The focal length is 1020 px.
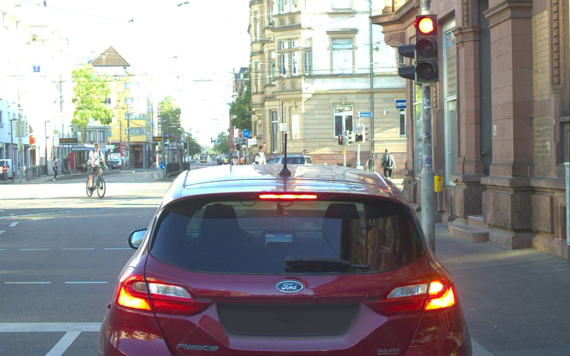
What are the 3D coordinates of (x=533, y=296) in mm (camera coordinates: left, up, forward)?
(-2511, -1213, 10196)

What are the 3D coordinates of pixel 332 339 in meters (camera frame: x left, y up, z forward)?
(-0.20, -0.67, 4.15)

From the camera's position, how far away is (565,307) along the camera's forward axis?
949cm

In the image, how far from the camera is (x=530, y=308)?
9.45 meters

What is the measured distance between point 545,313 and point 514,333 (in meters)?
1.11

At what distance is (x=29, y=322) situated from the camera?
30.7ft

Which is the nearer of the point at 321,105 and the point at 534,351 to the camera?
the point at 534,351

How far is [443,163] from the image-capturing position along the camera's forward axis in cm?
1983

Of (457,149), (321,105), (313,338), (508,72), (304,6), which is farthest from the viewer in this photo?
(304,6)

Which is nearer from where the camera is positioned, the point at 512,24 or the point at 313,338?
the point at 313,338

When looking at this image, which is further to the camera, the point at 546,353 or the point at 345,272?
the point at 546,353

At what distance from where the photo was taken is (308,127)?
6304 centimetres

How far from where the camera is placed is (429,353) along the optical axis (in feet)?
14.0

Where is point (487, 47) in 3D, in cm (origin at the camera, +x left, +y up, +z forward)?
(-346, 213, 1725)

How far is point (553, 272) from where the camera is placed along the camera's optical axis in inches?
481

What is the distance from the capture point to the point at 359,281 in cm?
426

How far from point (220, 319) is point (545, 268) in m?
9.26

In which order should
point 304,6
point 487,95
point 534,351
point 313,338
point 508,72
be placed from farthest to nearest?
point 304,6 → point 487,95 → point 508,72 → point 534,351 → point 313,338

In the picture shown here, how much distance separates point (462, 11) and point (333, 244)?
1430 centimetres

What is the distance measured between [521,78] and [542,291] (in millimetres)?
4824

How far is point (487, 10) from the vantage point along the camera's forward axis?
17.2 meters

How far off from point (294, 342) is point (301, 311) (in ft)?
0.46

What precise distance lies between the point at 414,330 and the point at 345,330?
11.3 inches
